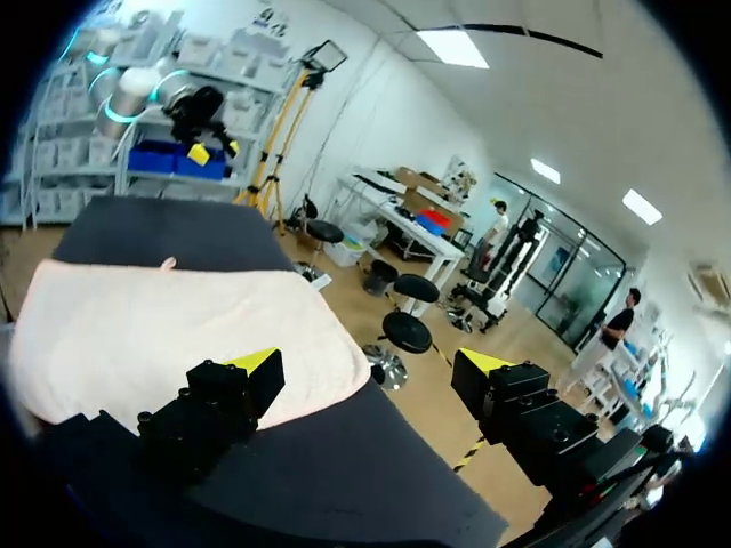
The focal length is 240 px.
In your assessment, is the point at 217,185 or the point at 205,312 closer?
the point at 205,312

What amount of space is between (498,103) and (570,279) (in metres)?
3.025

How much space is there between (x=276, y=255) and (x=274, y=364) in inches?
22.86

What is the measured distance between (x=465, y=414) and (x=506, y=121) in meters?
3.086

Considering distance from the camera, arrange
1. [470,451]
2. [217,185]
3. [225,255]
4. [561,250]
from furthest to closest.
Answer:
[561,250], [217,185], [470,451], [225,255]

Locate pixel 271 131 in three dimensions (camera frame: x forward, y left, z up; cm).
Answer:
(154.9, 78.7, 110.3)

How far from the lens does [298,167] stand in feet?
6.909

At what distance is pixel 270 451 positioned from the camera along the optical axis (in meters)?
0.222

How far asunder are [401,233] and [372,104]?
5.297 feet

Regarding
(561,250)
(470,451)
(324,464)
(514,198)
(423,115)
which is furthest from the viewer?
(514,198)

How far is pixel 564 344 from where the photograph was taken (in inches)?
120.57

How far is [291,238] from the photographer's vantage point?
2.267 metres

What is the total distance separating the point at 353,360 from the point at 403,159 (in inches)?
110.32

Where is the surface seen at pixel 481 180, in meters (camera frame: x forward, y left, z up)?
(3.819, -1.998, 1.645)

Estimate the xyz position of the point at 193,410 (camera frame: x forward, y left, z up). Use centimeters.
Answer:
(5.0, 5.5, -4.3)

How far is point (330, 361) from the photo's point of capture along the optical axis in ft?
1.324

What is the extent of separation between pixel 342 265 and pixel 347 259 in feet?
0.243

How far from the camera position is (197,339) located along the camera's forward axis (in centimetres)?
30.3

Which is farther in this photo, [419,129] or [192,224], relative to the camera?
[419,129]

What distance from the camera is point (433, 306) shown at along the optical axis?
2.401 m

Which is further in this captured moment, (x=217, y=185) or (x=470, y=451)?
(x=217, y=185)

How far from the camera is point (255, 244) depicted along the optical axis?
2.018 ft

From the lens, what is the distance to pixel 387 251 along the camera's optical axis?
9.903ft
